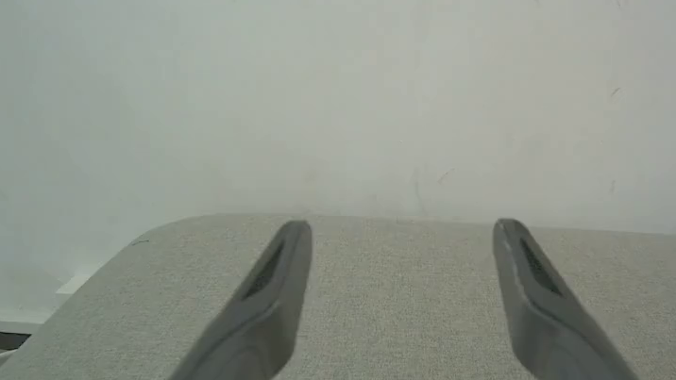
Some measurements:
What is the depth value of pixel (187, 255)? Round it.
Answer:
18 in
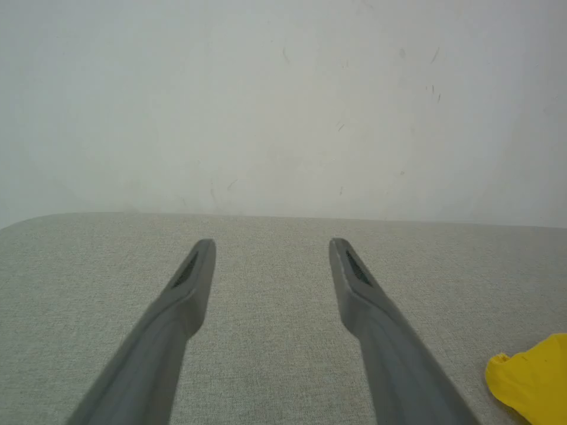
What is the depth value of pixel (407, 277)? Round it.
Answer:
13 in
